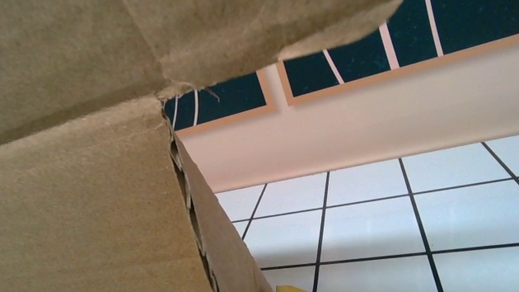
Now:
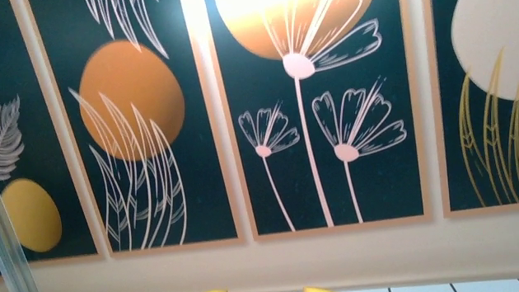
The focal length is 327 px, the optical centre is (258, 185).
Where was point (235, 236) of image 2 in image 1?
[264, 103]
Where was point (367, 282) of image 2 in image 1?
[446, 142]
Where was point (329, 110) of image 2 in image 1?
out of view
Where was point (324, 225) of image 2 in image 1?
[385, 68]
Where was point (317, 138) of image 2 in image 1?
out of view
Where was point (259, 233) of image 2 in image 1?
[295, 95]
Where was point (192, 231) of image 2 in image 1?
[207, 106]
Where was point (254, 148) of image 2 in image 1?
out of view
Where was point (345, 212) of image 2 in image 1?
[416, 43]
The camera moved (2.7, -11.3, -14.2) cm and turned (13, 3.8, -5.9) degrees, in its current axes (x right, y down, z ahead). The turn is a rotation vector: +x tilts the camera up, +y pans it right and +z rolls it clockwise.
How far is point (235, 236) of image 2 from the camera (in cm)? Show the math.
Match in image 1: (264, 103)
Lens distortion: small
With the camera's turn undone = (264, 103) rotated by (-13, -3.8, 5.9) degrees = (247, 179)
Shift in y = 179 - 236 = -57 px
Pixels from centre = 179 - 185 = -6 px
Depth = (focal length · move down - pixels from centre · move ahead) / shift = (327 · (-11.3) - (-6) · (-14.2)) / (-57) = (-3695.1 - 85.2) / (-57) = -3780.3 / (-57) = 66.3 cm
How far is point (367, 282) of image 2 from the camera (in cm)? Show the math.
Match in image 1: (446, 142)
Lens distortion: small
With the camera's turn undone = (446, 142) rotated by (-13, -3.8, 5.9) degrees = (418, 235)
Shift in x = 418 - 367 = 51 px
Pixels from centre = 418 - 258 = 160 px
Depth = (focal length · move right - pixels from centre · move ahead) / shift = (327 · 2.7 - 160 · (-14.2)) / 51 = (882.9 - (-2272)) / 51 = 3154.9 / 51 = 61.9 cm
